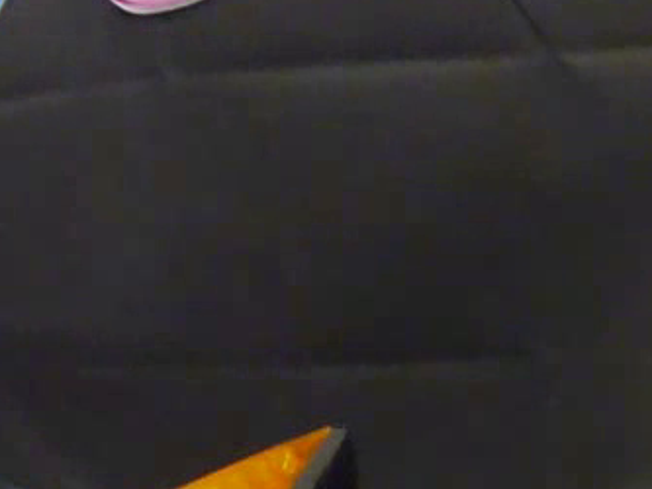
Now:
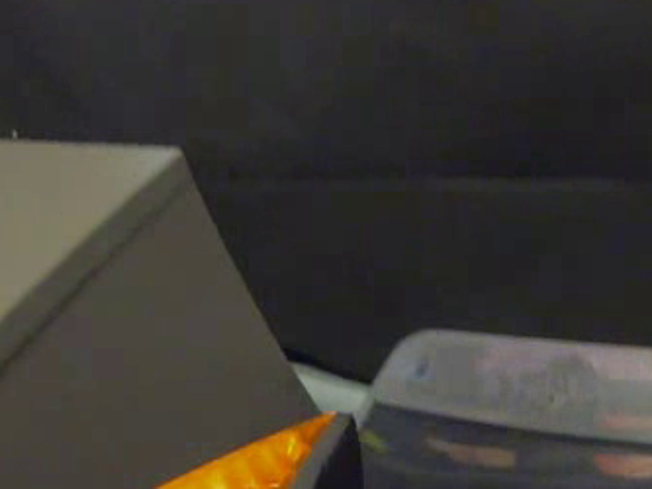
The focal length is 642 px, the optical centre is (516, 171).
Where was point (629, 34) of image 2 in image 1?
[475, 205]
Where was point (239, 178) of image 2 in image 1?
[83, 364]
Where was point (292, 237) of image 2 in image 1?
[146, 422]
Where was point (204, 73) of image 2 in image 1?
[23, 253]
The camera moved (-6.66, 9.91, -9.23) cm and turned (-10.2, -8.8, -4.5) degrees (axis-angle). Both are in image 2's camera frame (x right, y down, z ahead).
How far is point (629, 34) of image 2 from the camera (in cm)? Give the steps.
Match in image 1: (475, 205)
Lens distortion: too large to triangulate
Estimated depth ≈ 64.3 cm
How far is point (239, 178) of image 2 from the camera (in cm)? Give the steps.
Match in image 1: (83, 364)
Lens distortion: too large to triangulate
Estimated depth ≈ 82.1 cm
